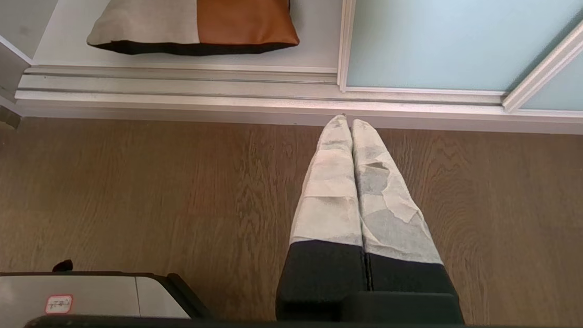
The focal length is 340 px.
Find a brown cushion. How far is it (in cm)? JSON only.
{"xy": [195, 6], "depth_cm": 68.4}
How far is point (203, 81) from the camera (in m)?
0.760
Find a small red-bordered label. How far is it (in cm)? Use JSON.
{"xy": [58, 303], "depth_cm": 42.7}
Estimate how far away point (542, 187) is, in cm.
75.5
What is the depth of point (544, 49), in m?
0.590
